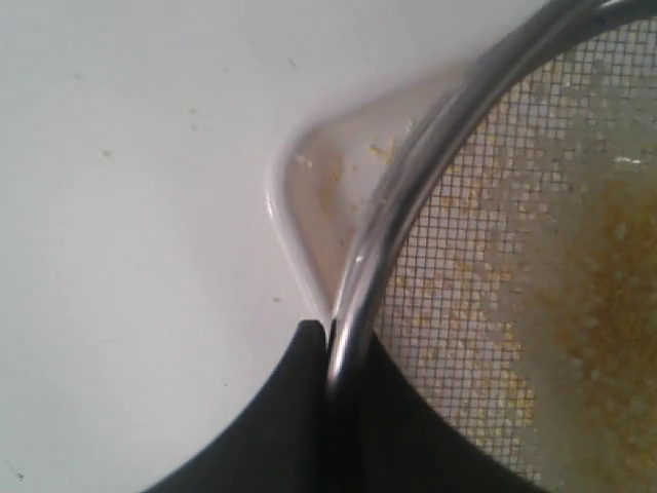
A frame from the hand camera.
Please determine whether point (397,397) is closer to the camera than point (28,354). yes
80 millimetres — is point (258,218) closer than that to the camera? no
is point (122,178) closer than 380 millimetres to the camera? yes
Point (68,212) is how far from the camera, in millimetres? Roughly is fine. roughly 179 millimetres
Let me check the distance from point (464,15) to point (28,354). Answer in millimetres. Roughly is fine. roughly 198 millimetres
